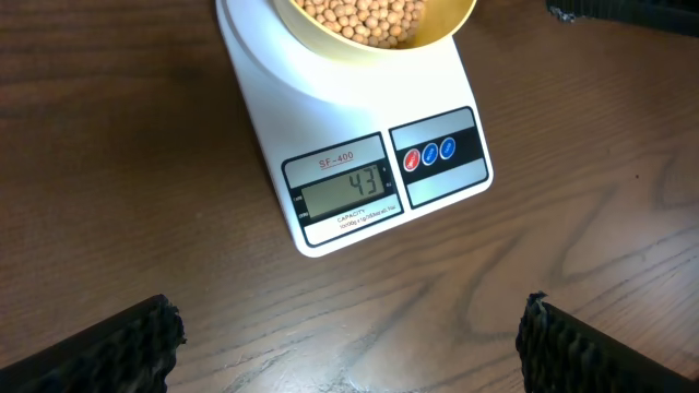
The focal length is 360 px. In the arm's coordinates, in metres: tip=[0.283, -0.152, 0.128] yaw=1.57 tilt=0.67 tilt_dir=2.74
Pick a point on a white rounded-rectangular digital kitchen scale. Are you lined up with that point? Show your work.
White rounded-rectangular digital kitchen scale: at (268, 81)
Where the gripper would land if lowered straight down: (287, 280)
Offset right in the image ≈ -0.019 m
Offset up in the image ≈ 0.118 m
Image right, in the arm's axes = (cos(yaw), sin(yaw)) = (cos(1.57), sin(1.57)) = (0.001, 1.000)
Image up, in the arm's axes = (-sin(yaw), cos(yaw)) = (-1.000, 0.001)
Move = offset right × image right + offset up × image up = -0.019 × (0.001, 1.000) + 0.118 × (-1.000, 0.001) = (-0.118, -0.019) m
New position = tip + move = (0.283, -0.152) + (-0.118, -0.019) = (0.165, -0.171) m
Length of the move = √((-0.118)² + (-0.019)²) = 0.120 m
Lined up (within 0.02 m)? 0.120 ≥ 0.02, so no
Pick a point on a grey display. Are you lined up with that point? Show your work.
Grey display: at (344, 190)
Where the gripper would land if lowered straight down: (287, 280)
Offset right in the image ≈ 0.031 m
Offset up in the image ≈ 0.056 m
Image right, in the arm's axes = (cos(yaw), sin(yaw)) = (cos(1.57), sin(1.57)) = (0.001, 1.000)
Image up, in the arm's axes = (-sin(yaw), cos(yaw)) = (-1.000, 0.001)
Move = offset right × image right + offset up × image up = 0.031 × (0.001, 1.000) + 0.056 × (-1.000, 0.001) = (-0.056, 0.031) m
New position = tip + move = (0.283, -0.152) + (-0.056, 0.031) = (0.227, -0.121) m
Length of the move = √((-0.056)² + 0.031²) = 0.064 m
Lined up (within 0.02 m)? 0.064 ≥ 0.02, so no
